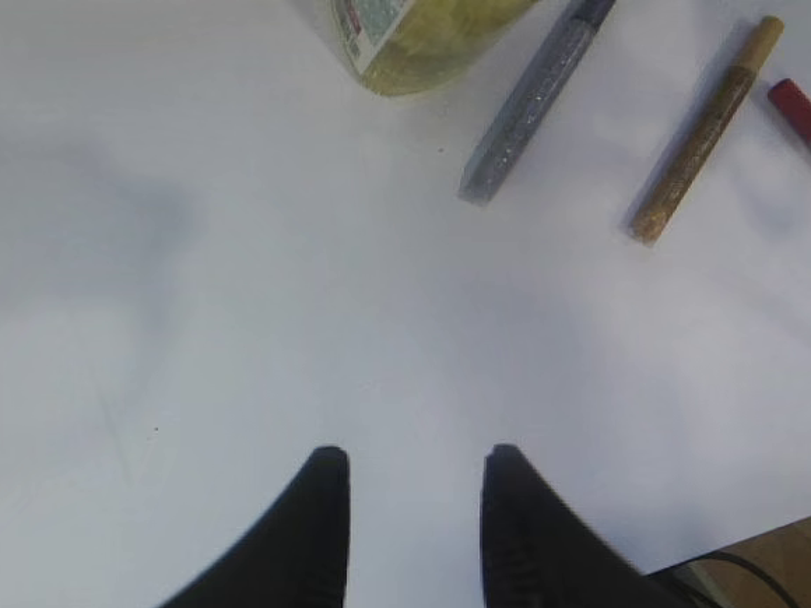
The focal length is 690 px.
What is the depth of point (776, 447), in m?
0.368
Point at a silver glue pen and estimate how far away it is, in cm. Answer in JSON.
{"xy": [564, 48], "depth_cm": 32.1}
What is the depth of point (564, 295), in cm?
33.4
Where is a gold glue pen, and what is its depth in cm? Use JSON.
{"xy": [653, 215], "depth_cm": 33.9}
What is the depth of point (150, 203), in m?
0.286
